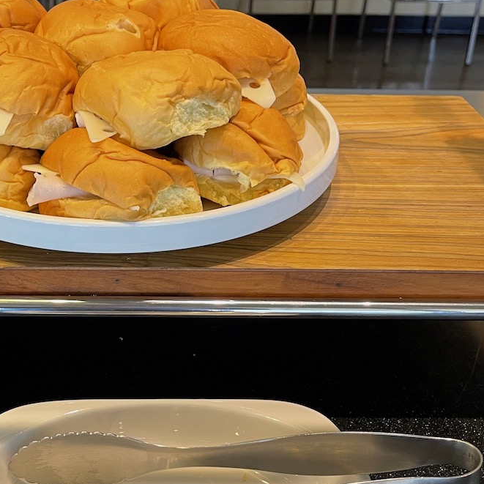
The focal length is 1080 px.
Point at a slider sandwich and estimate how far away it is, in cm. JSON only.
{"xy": [110, 181], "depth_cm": 58.9}
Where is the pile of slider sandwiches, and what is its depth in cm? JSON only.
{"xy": [102, 101], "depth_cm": 59.8}
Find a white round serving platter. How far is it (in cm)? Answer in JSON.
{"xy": [140, 228], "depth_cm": 60.1}
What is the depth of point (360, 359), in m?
0.725
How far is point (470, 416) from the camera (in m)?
0.680
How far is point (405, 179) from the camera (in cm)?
71.2
